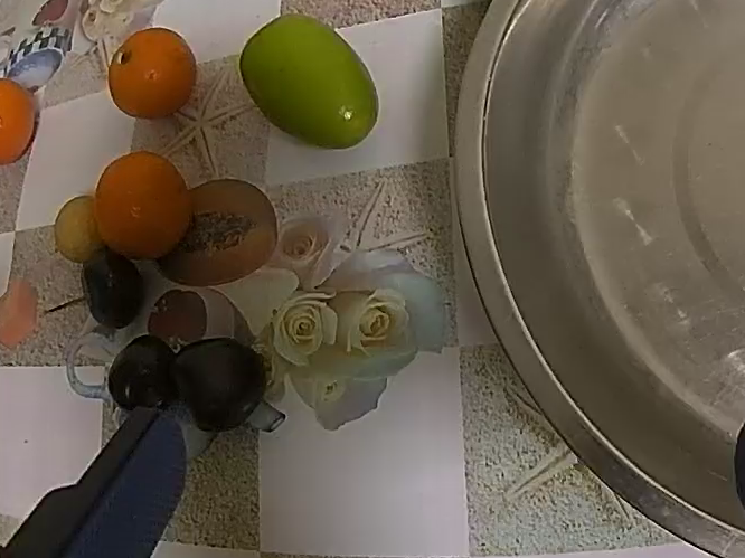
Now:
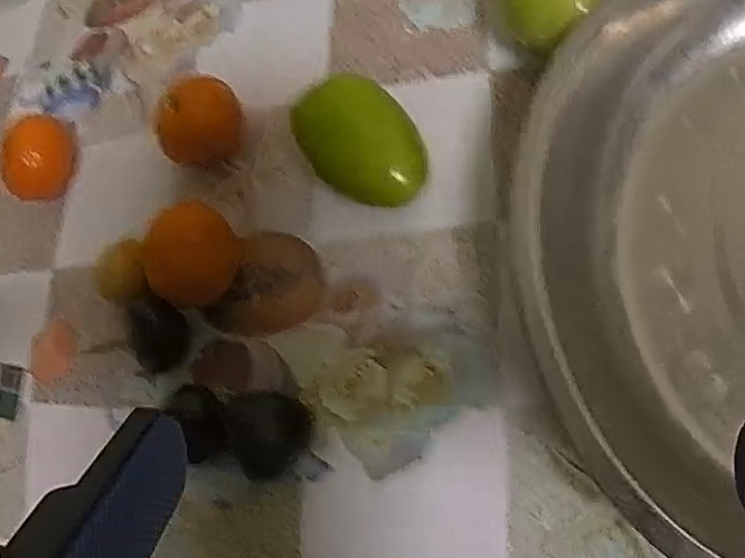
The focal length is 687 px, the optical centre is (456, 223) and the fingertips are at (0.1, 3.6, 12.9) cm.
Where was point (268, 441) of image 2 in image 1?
[221, 391]
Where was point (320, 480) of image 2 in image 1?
[275, 430]
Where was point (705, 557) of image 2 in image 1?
[671, 504]
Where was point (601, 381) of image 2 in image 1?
[554, 319]
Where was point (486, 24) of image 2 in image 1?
out of view
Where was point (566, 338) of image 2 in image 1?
[514, 271]
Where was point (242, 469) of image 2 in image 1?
[195, 420]
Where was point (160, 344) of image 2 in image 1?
[117, 300]
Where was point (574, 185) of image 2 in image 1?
[523, 116]
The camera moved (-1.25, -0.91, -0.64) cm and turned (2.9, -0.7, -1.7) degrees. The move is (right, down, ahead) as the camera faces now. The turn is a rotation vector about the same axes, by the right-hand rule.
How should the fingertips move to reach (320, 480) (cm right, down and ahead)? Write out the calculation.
Match in image 1: (275, 430)
Lens distortion: noticeable, but triangulation still works here
Corrected for the turn = (275, 430) rotated by (-2.9, 0.7, 1.7) degrees = (274, 462)
Disparity in x = 274 - 320 = -46 px
Pixels from centre = 274 - 456 = -182 px
Depth = (focal length * move right - pixels from centre * move ahead) / disparity = (687 * (-1.25) - (-182) * (-0.64)) / (-46) = (-858.75 - 116.48) / (-46) = -975.23 / (-46) = 21.2 cm
Right of the camera ~ -4.5 cm
Down from the camera ~ 8.4 cm
From the fingertips = (right, down, depth) - fingertips = (-4.5, 8.4, 21.2) - (0.1, 3.6, 12.9) = (-4.6, 4.8, 8.3) cm
Would closing now pinch that exact spot? no
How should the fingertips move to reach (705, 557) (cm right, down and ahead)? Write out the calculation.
Match in image 1: (671, 504)
Lens distortion: too large to triangulate
Depth by eye ~ 14.2 cm
Right of the camera ~ 5.9 cm
Down from the camera ~ 7.9 cm
From the fingertips = (right, down, depth) - fingertips = (5.9, 7.9, 14.2) - (0.1, 3.6, 12.9) = (5.8, 4.3, 1.3) cm
Would closing now pinch that exact spot? no
